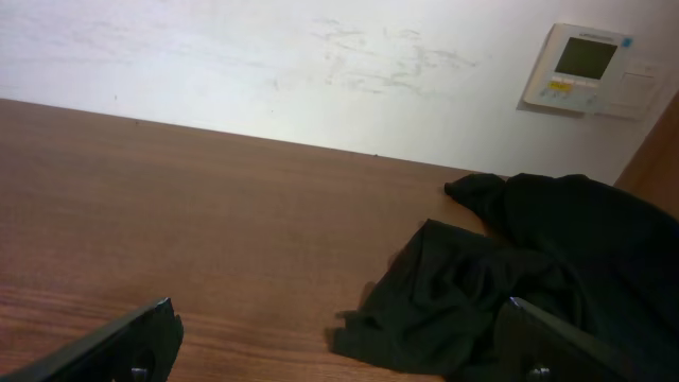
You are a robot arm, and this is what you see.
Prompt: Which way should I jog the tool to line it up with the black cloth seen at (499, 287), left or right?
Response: right

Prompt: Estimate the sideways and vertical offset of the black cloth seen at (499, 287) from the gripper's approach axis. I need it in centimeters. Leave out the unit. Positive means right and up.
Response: [14.8, -14.0]

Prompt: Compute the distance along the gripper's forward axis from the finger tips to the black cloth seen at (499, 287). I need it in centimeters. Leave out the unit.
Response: 17.7

